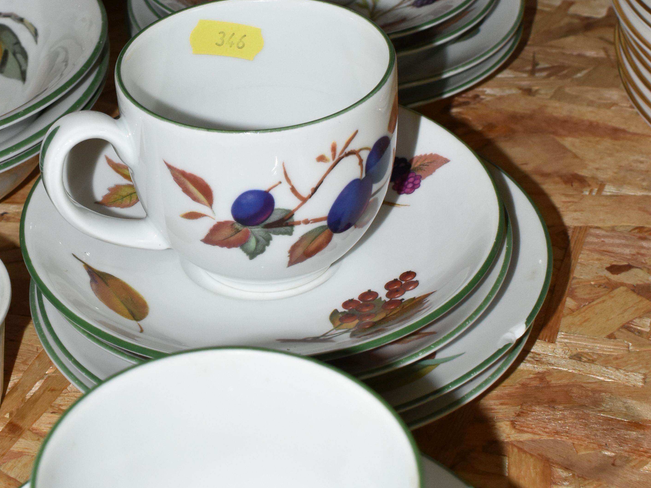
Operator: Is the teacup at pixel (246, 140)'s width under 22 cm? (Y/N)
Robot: Y
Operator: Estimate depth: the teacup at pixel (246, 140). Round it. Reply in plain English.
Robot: Maybe 58 cm.
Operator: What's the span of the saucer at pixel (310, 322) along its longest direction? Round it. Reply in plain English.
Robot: Maybe 16 cm.
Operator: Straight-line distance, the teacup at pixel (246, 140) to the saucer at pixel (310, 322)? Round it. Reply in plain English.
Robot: I get 7 cm.
